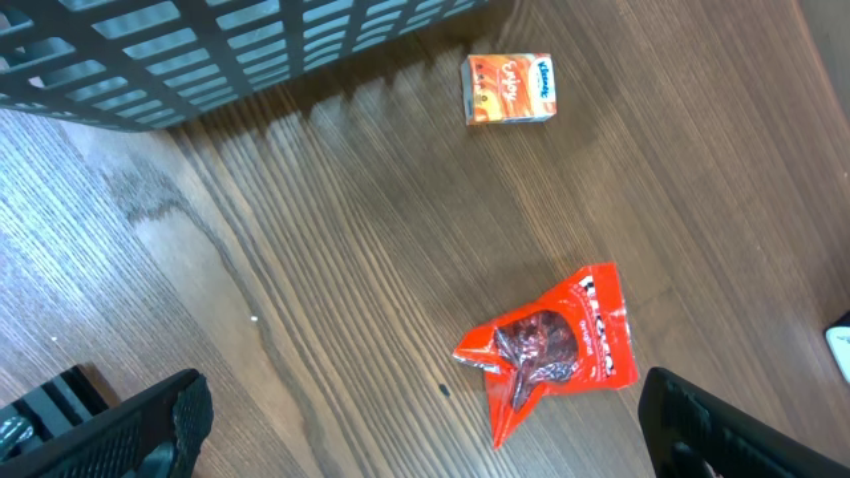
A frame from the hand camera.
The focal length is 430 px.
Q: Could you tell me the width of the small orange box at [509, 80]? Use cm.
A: 5.2 cm or so.
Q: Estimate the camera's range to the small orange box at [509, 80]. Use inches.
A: The small orange box at [509, 80] sits about 13.6 in away.
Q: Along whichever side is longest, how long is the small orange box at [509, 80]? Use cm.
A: 7.6 cm, roughly.
